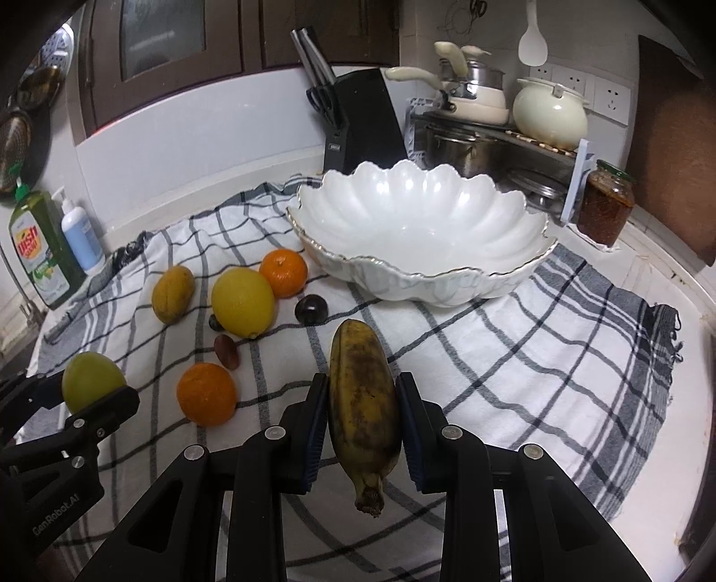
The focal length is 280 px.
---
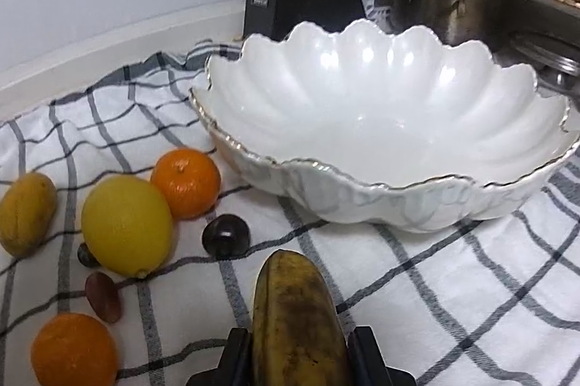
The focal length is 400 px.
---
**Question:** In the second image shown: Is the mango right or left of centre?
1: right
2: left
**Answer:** 2

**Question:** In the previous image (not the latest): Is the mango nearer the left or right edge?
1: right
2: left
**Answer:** 2

